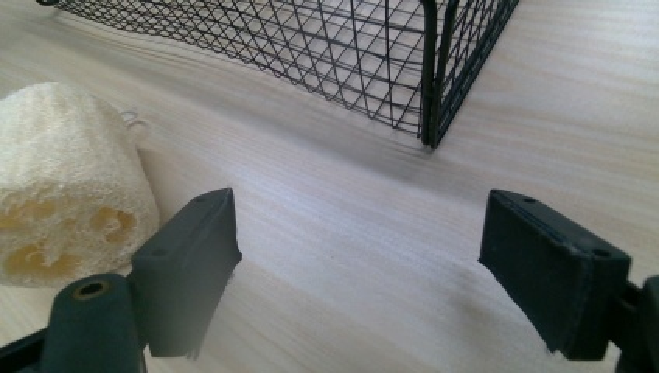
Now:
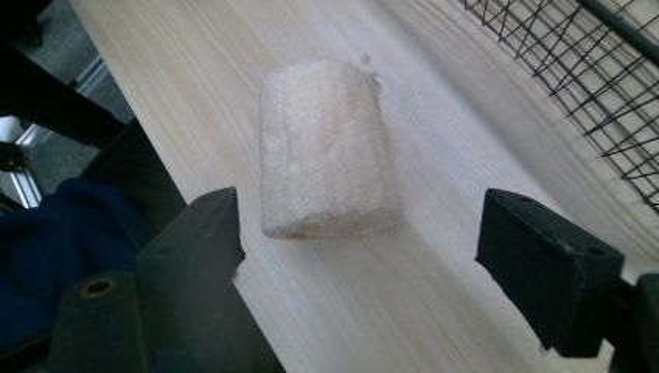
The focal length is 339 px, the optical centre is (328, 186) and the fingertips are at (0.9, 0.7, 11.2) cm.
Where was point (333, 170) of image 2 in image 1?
[21, 153]
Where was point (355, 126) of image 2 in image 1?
[63, 122]
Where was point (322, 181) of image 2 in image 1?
[4, 162]
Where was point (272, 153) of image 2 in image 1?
out of view
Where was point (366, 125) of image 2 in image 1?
[79, 120]
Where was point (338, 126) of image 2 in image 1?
[40, 124]
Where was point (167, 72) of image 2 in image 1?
out of view
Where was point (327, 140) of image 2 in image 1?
[22, 135]
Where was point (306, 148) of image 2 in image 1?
out of view
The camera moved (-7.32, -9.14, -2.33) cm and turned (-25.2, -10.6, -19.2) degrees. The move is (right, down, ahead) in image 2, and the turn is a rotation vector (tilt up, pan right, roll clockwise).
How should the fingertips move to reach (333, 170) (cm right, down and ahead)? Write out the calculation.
In image 1: (21, 153)
Lens distortion: small
With the camera's turn undone = (21, 153) rotated by (25.2, 10.6, 19.2) degrees = (123, -99)
Disparity in y = -99 - 170 = -269 px
Pixels from centre = -99 - 186 = -285 px
Depth = (focal length · move down - pixels from centre · move ahead) / disparity = (339 · (-9.14) - (-285) · (-2.33)) / (-269) = (-3098.46 - 664.05) / (-269) = -3762.51 / (-269) = 14.0 cm
Right of the camera = (x - centre x) · depth / focal length = (333 - 328) · 14.0 / 339 = 0.2 cm
Down from the camera = (y - centre y) · depth / focal length = (170 - 186) · 14.0 / 339 = -0.7 cm
From the fingertips = (right, down, depth) - fingertips = (0.2, -0.7, 14.0) - (0.9, 0.7, 11.2) = (-0.7, -1.4, 2.8) cm
Would closing now pinch that exact spot? no
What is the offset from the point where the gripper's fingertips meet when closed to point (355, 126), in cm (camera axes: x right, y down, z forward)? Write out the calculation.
In image 1: (63, 122)
Lens distortion: small
With the camera's turn undone = (63, 122) rotated by (25.2, 10.6, 19.2) degrees = (164, -129)
Disparity in y = -129 - 126 = -255 px
Pixels from centre = -129 - 186 = -315 px
Depth = (focal length · move down - pixels from centre · move ahead) / disparity = (339 · (-9.14) - (-315) · (-2.33)) / (-255) = (-3098.46 - 733.95) / (-255) = -3832.41 / (-255) = 15.0 cm
Right of the camera = (x - centre x) · depth / focal length = (355 - 328) · 15.0 / 339 = 1.2 cm
Down from the camera = (y - centre y) · depth / focal length = (126 - 186) · 15.0 / 339 = -2.7 cm
From the fingertips = (right, down, depth) - fingertips = (1.2, -2.7, 15.0) - (0.9, 0.7, 11.2) = (0.3, -3.4, 3.8) cm
Would closing now pinch that exact spot? no
